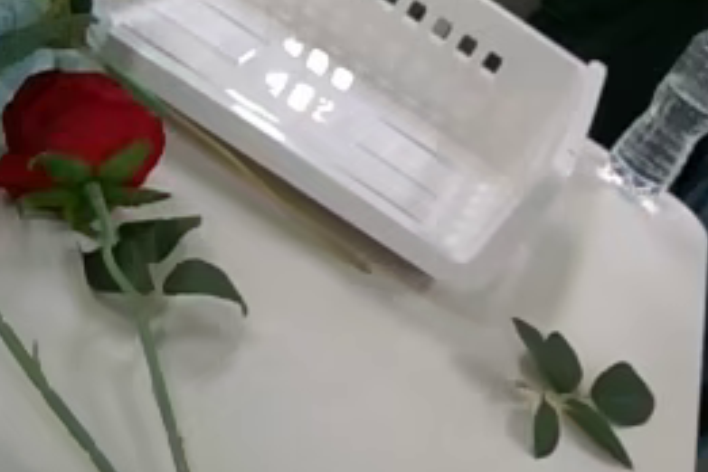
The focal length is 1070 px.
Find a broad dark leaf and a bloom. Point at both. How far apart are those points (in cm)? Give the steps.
Broad dark leaf: at (617, 391), depth ~ 72.2 cm
Bloom: at (80, 115), depth ~ 54.1 cm
Gap in the image plane ~ 33.9 cm
Depth gap = 72.2 - 54.1 = 18.1 cm
Distance = sqrt(gap in the image plane**2 + depth gap**2) = sqrt(33.9**2 + 18.1**2) = 38.4 cm
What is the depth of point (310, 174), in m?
0.671
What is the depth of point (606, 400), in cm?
71.1
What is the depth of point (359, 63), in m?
0.887
